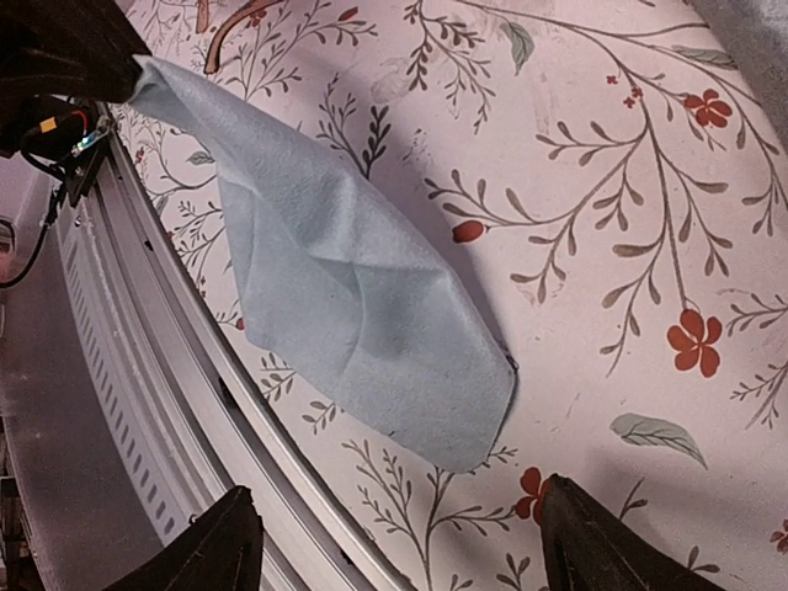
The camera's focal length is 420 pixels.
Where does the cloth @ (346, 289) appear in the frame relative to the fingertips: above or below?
Above.
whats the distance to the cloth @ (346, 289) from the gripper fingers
3 in.
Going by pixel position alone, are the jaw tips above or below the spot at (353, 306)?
Below.
